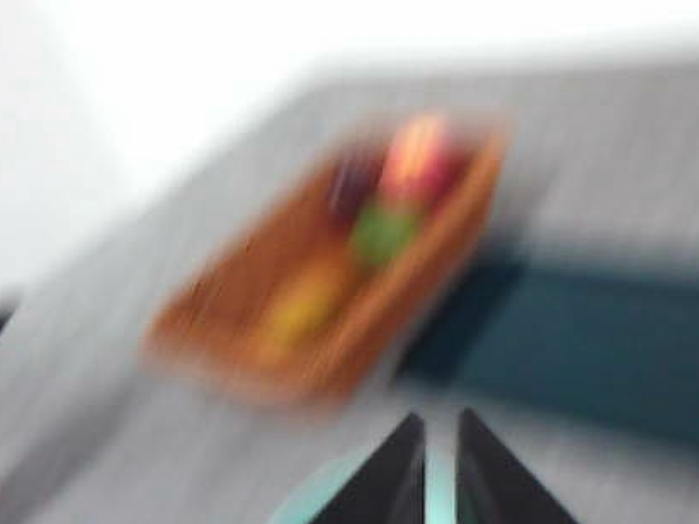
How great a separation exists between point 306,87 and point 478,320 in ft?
2.092

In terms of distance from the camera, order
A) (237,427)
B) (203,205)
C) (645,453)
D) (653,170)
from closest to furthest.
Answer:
(645,453)
(237,427)
(653,170)
(203,205)

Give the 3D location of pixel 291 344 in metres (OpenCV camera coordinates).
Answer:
(-0.041, 0.059, 0.555)

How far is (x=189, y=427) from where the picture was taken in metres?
0.596

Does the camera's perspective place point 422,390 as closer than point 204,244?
Yes

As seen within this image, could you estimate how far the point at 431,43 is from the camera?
3.177ft

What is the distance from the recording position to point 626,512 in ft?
1.307

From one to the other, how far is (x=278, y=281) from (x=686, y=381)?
36.0 cm

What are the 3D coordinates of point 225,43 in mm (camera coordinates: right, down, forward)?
(-173, -309, 1108)

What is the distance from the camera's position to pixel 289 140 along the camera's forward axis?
99.1 cm

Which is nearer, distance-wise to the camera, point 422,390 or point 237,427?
point 422,390

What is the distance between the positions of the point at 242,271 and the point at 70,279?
30.1 cm

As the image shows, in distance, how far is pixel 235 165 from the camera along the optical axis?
988mm

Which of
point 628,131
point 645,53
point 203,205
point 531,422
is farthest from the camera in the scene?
point 203,205

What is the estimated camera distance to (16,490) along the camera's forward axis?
23.89 inches

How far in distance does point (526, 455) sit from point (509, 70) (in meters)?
0.590

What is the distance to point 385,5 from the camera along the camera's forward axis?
0.966m

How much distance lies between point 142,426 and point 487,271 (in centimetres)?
29.5

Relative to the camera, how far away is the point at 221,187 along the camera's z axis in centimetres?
94.2

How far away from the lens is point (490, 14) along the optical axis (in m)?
0.901

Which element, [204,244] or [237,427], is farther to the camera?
[204,244]

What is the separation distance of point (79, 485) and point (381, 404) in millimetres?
230

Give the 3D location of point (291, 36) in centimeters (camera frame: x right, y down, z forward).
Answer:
(-7.8, -30.7, 105.8)
